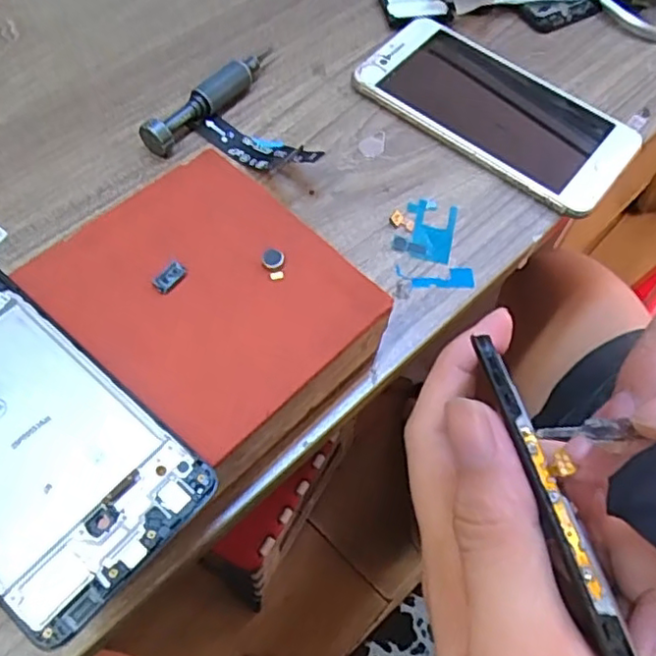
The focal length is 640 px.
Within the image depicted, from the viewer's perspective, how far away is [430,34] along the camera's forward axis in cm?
38.2

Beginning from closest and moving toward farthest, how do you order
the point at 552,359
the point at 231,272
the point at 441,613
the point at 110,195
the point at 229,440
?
the point at 441,613, the point at 229,440, the point at 231,272, the point at 110,195, the point at 552,359

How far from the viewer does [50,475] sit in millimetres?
212

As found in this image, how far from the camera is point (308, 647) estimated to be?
2.932 feet

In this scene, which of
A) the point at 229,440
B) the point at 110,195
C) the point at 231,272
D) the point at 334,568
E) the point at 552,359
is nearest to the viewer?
the point at 229,440

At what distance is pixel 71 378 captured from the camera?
0.228 metres

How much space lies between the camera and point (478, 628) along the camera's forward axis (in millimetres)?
158

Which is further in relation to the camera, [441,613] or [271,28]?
[271,28]

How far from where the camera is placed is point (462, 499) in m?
0.169

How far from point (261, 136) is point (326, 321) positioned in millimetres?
145

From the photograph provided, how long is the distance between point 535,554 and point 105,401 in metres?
0.149

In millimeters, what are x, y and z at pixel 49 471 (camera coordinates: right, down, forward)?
(-93, 48, 212)

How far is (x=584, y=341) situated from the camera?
53.7cm

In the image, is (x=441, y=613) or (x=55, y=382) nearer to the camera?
(x=441, y=613)

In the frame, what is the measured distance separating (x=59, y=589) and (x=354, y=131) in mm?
267

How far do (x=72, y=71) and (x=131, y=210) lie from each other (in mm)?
148

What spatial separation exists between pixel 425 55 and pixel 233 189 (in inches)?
6.57

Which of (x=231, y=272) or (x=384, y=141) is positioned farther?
(x=384, y=141)

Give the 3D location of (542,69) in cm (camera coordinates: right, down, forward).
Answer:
(12.9, -15.6, 38.1)

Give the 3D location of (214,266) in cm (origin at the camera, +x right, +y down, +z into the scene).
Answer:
(-4.6, -2.5, 25.8)

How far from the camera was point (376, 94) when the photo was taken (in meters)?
0.363

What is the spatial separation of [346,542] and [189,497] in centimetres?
78.9

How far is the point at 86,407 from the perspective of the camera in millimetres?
224
